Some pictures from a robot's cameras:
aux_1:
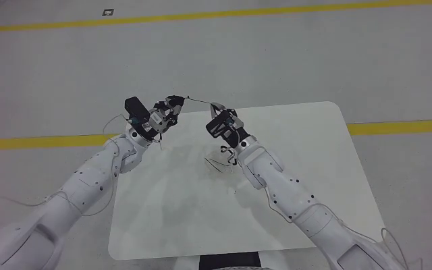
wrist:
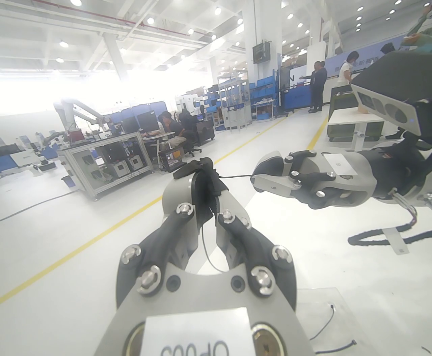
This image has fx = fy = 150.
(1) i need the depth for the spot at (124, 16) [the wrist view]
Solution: 4.09 meters
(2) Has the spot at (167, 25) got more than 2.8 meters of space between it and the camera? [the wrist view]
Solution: yes
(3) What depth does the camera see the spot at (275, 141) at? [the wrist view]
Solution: 3.37 meters
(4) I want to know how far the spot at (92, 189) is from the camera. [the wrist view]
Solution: 2.57 meters
